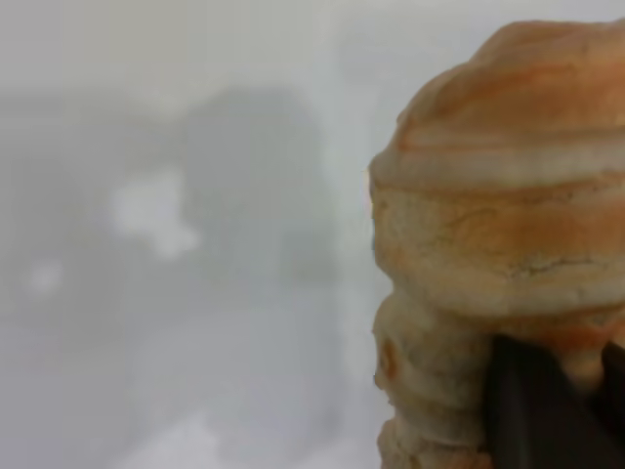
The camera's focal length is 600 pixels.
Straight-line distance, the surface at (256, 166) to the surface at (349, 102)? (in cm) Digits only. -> 4.7
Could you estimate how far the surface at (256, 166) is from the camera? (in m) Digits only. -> 0.232
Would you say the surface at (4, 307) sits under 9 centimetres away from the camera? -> No
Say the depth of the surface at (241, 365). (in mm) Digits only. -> 240
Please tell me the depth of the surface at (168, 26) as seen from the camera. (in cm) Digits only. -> 21.1
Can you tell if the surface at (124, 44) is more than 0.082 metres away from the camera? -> Yes
